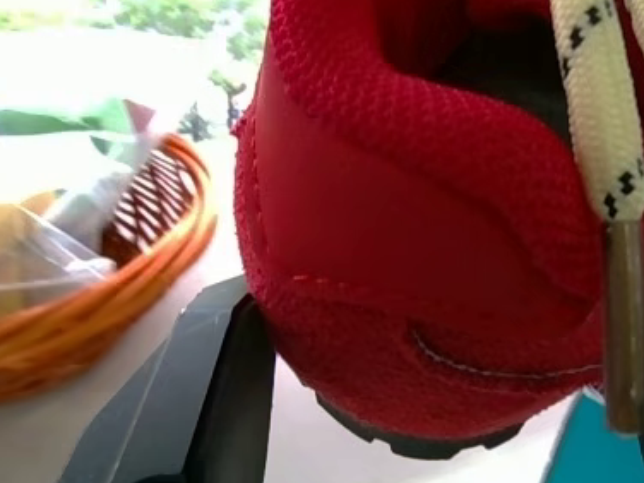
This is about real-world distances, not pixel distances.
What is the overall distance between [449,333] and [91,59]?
1.120 ft

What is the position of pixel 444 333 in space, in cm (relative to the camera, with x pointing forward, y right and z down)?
(7.1, 1.3, 1.0)

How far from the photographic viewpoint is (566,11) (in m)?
0.060

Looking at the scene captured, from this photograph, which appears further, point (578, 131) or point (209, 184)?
point (209, 184)

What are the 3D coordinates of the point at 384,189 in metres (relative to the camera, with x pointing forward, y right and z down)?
(0.063, 0.006, -0.005)

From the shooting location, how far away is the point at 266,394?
0.301 feet

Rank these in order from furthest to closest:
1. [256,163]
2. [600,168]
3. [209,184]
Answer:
[209,184]
[256,163]
[600,168]

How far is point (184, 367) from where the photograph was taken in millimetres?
76

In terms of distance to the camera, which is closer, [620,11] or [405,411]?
[620,11]

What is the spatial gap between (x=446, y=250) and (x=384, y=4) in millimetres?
29

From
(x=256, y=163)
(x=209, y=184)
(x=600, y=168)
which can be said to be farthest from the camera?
(x=209, y=184)

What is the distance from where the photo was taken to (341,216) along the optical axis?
0.224 ft

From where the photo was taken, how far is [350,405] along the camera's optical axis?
8.7 centimetres

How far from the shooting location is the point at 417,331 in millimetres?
74

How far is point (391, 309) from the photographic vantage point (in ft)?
0.232

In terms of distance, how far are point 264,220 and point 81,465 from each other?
0.031m

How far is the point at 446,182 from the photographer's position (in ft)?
0.195

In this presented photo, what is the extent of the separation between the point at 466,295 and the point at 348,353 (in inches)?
0.77

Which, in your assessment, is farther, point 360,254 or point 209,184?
point 209,184

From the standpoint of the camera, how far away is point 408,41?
7.8cm

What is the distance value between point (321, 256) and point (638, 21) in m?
0.039

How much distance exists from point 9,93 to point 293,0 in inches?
11.89

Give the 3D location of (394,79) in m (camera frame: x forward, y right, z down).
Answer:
(0.063, 0.007, -0.015)
